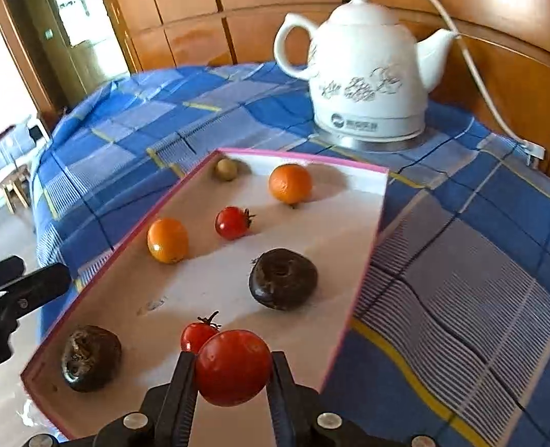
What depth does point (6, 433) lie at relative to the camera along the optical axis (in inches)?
21.53

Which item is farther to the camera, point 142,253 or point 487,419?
point 142,253

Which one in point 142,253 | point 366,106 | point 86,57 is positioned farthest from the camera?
point 86,57

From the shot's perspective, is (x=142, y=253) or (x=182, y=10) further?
(x=182, y=10)

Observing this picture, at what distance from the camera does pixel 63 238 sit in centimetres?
30.8

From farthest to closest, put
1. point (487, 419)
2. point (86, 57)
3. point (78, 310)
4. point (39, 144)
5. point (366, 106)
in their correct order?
1. point (86, 57)
2. point (39, 144)
3. point (366, 106)
4. point (78, 310)
5. point (487, 419)

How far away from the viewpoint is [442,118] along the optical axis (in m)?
0.416

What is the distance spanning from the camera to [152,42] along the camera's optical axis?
41.32 inches

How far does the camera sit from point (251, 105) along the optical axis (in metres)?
0.462

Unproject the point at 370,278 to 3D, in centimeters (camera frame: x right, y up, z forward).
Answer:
(7.0, -3.8, 22.2)

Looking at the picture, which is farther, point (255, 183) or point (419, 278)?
point (255, 183)

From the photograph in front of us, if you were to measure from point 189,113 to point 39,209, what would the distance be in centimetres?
31.4

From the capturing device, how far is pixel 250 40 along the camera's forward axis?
700mm

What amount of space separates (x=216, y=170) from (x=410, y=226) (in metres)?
0.203

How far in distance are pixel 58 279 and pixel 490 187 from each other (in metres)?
0.390

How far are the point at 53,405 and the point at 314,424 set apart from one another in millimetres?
202

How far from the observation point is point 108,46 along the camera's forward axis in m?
3.265

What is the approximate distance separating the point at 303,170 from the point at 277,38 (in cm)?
23.1

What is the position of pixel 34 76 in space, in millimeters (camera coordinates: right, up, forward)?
(-1763, 1254, 1738)

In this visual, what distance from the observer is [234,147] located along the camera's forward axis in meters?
0.407

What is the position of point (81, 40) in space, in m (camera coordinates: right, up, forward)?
(-2.287, 2.482, 2.998)

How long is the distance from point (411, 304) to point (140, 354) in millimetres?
193

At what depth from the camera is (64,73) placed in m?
3.062
